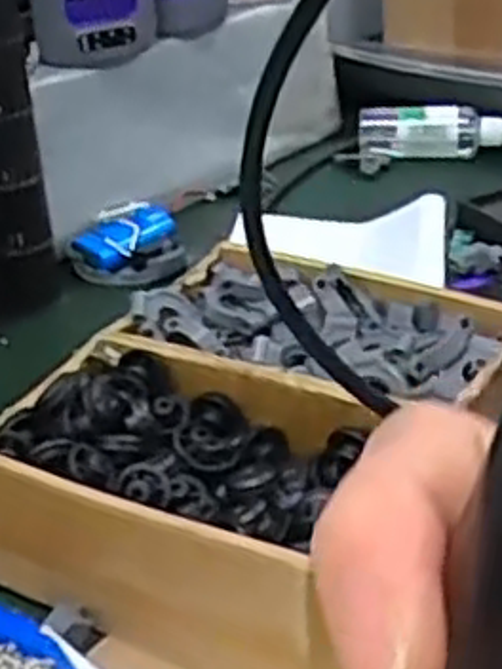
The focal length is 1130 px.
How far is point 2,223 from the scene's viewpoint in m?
0.662

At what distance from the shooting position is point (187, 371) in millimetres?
513

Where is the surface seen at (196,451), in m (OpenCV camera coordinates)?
(-0.023, 0.049, 0.490)

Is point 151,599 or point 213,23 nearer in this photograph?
point 151,599

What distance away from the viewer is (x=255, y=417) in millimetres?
500

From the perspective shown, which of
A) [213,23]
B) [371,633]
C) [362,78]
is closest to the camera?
[371,633]

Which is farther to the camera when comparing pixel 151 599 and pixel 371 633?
pixel 151 599

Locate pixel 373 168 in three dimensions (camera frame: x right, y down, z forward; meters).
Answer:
(0.093, -0.126, 0.860)

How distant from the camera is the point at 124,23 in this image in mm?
735

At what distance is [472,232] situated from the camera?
736 millimetres

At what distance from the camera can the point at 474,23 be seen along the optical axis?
41.70 inches

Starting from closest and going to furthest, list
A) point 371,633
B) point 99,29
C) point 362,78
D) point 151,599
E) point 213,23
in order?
point 371,633
point 151,599
point 99,29
point 213,23
point 362,78

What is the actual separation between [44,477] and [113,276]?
0.301m

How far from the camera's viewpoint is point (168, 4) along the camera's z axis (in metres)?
0.772

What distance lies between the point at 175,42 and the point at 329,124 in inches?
7.01

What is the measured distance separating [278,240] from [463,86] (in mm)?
211

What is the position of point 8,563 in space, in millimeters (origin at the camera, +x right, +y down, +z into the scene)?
(-102, 95, 481)

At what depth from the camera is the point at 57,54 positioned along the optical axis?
0.742 meters

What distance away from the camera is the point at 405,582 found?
5.13 inches

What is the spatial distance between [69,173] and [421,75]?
30.5 cm

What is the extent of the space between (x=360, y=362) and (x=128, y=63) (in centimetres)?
35.0

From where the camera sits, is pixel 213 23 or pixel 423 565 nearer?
pixel 423 565

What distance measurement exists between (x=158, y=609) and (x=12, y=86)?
327 millimetres
